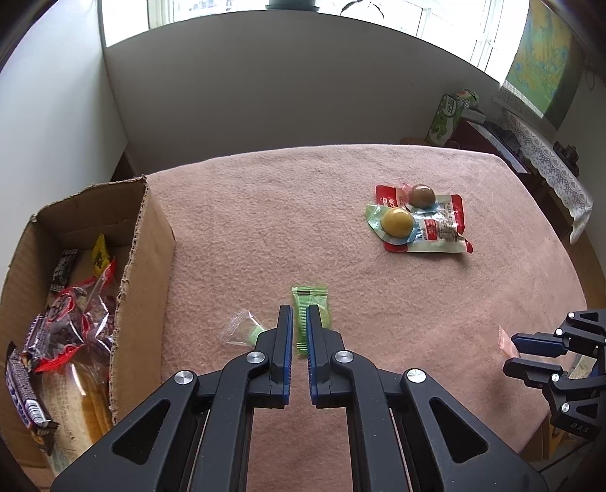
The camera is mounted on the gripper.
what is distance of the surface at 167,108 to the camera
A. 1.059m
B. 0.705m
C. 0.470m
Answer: C
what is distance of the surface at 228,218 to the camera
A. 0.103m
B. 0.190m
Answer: B
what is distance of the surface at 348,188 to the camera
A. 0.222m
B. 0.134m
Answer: A
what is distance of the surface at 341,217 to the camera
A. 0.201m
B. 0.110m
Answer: A
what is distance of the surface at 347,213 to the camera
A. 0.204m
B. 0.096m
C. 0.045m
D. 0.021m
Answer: A
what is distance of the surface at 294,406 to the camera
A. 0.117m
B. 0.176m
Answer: A
